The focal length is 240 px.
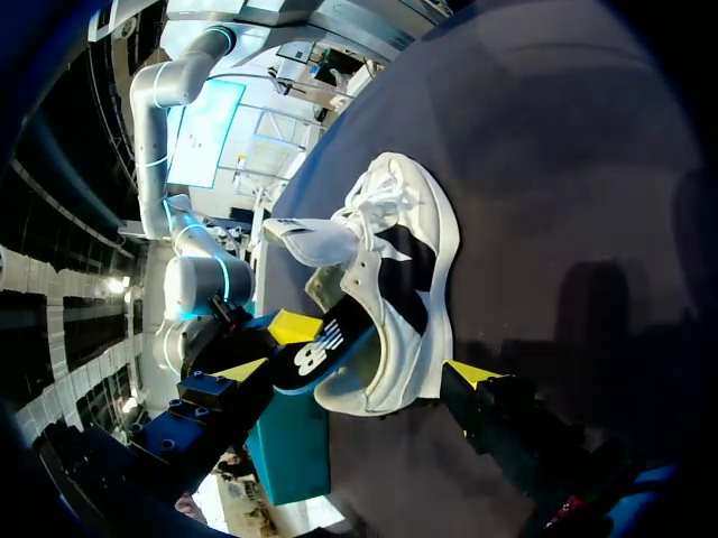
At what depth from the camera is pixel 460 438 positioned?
17.9 cm

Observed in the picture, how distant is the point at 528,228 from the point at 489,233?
4.0 cm

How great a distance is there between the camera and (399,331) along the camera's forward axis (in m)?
0.182

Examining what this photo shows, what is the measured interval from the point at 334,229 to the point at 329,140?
1.595ft

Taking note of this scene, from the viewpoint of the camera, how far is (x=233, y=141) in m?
2.976

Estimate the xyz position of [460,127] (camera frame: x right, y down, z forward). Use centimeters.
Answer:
(12.0, -17.2, 21.8)

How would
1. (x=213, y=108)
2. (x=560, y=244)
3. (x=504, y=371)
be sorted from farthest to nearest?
1. (x=213, y=108)
2. (x=504, y=371)
3. (x=560, y=244)

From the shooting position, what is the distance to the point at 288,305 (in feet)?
2.157

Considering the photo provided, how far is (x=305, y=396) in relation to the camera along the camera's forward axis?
39.3cm

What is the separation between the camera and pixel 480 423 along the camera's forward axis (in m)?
0.061

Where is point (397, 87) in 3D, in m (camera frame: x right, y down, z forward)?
(0.073, -0.334, 0.323)

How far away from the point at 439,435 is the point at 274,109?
3512 mm

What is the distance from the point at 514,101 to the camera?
15.4 cm

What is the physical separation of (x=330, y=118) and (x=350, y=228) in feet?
11.044

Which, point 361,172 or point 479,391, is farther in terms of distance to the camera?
point 361,172

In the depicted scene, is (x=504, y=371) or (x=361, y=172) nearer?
(x=504, y=371)

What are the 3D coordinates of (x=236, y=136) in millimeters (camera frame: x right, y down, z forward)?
(-1880, -2158, 2883)

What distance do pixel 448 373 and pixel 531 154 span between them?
200 millimetres

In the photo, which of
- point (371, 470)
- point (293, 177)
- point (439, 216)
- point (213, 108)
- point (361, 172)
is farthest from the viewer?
point (213, 108)

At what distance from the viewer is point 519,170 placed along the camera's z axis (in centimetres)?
16.2

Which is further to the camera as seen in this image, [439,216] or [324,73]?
[324,73]

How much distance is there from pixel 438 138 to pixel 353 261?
0.197 m

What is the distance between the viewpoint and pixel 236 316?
0.695 ft
